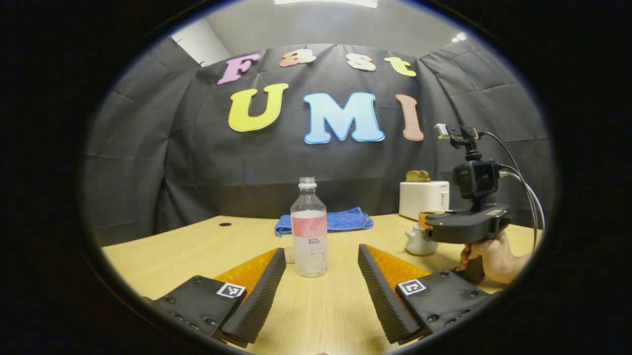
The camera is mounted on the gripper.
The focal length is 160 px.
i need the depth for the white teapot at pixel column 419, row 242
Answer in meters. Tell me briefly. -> Looking through the camera, the white teapot at pixel column 419, row 242 is about 0.260m away.
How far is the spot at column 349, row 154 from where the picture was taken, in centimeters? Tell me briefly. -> From where the picture was taken, the spot at column 349, row 154 is about 66.8cm away.
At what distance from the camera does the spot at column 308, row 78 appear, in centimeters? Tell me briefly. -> From the viewpoint of this photo, the spot at column 308, row 78 is 68.5cm away.
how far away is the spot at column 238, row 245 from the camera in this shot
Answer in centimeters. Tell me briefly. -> The distance between the lens and the spot at column 238, row 245 is 37.7cm.
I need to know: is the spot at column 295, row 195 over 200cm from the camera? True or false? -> false
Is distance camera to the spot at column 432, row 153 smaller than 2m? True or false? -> true
